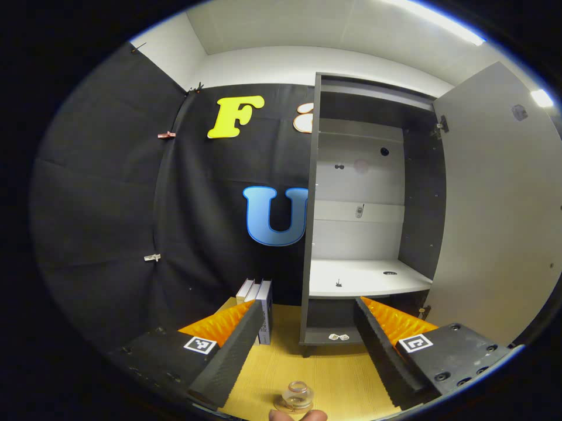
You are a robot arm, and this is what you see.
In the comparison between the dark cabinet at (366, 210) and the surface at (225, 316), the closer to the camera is the surface at (225, 316).
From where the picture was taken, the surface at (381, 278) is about 17.6 in away.
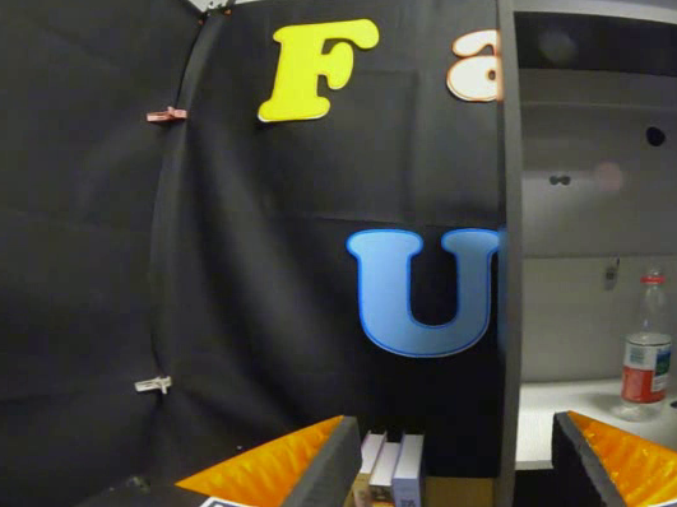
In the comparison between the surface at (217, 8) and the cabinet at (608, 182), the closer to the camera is the cabinet at (608, 182).
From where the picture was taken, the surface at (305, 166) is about 34.6 in away.
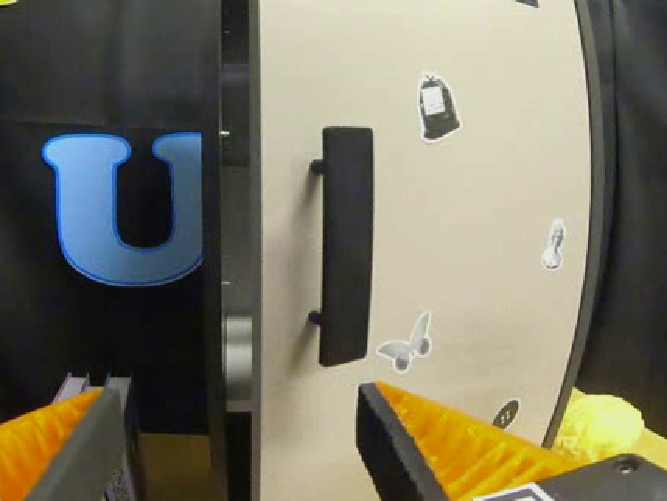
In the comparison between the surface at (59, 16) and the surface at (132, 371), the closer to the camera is the surface at (59, 16).
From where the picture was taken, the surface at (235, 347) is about 17.4 in away.
